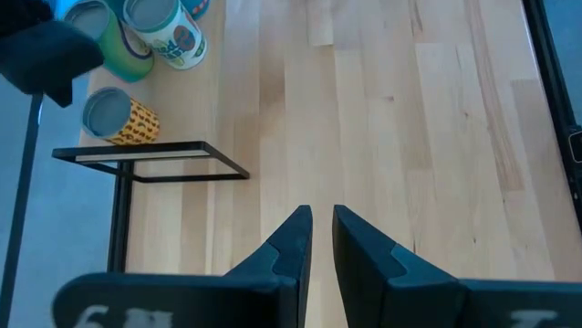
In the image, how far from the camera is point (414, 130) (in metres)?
0.484

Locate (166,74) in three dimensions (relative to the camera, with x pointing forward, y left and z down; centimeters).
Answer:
(40.8, 17.2, -12.3)

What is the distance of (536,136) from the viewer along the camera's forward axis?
453 millimetres

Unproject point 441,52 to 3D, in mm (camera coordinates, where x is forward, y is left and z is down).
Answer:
(508, -260, -193)

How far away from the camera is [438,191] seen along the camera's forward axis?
45.7 cm

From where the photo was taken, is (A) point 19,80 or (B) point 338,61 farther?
(B) point 338,61

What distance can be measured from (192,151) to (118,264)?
300 mm

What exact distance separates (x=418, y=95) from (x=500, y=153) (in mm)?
156

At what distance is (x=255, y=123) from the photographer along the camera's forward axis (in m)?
0.531

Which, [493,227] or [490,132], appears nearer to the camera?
[493,227]

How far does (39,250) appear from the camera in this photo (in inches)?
58.61

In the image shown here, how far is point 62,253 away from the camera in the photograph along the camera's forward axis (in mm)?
1464

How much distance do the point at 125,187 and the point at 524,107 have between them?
687mm

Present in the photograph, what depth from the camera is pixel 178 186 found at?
1.729ft

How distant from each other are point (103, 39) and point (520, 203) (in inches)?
23.73

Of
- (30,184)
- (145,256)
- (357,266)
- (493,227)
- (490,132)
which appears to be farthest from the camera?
(30,184)

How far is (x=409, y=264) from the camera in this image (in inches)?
2.48

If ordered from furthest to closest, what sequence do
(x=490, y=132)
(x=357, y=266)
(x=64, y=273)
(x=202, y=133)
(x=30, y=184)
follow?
(x=30, y=184)
(x=64, y=273)
(x=490, y=132)
(x=202, y=133)
(x=357, y=266)

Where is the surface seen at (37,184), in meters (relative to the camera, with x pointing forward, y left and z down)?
(1.582, 1.362, 0.108)

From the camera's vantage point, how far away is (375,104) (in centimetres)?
50.4

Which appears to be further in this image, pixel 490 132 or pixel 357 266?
pixel 490 132

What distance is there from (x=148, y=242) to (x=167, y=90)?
10.70 inches

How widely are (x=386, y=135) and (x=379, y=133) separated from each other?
1.1 cm
